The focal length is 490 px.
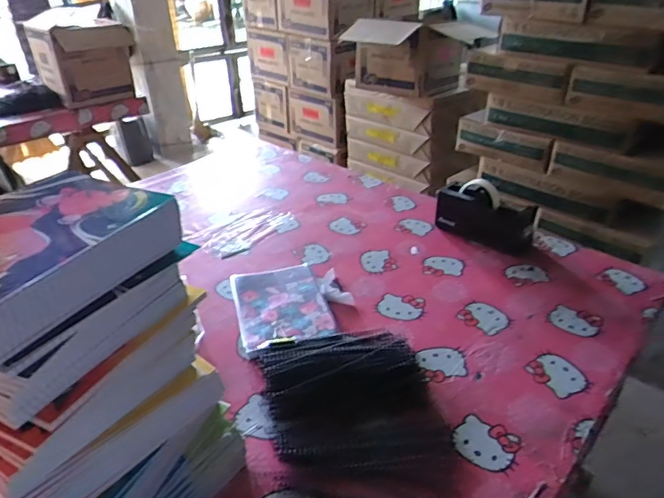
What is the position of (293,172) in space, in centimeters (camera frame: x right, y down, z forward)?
(-11.1, -21.9, 141.6)

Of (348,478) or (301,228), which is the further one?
(301,228)

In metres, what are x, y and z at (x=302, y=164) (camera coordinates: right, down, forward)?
(-0.089, -0.252, 1.463)

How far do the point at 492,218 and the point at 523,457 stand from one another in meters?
0.534

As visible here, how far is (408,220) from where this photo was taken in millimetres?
1138

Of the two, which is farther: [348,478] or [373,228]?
[373,228]

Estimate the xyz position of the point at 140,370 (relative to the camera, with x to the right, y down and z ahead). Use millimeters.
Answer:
(-191, 121, 490)

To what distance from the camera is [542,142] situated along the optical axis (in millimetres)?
1875

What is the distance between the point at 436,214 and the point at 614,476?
1.100m

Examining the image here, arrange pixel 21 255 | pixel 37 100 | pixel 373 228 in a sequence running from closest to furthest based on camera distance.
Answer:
pixel 21 255 → pixel 373 228 → pixel 37 100

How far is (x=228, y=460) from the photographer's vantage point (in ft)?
1.934

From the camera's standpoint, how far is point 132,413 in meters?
0.489

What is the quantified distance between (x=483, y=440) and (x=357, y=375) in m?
0.185

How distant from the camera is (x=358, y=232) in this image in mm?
1114

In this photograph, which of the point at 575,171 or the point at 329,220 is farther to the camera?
the point at 575,171

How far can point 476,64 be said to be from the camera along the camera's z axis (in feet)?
6.245

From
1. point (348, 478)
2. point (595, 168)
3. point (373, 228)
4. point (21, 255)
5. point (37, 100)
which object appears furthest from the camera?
point (37, 100)

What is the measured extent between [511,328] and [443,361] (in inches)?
5.94

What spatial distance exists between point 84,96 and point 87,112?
0.060 metres

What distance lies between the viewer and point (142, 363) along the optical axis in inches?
19.38

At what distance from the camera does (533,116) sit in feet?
6.398

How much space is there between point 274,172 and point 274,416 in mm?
891

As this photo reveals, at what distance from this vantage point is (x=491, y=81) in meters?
1.916
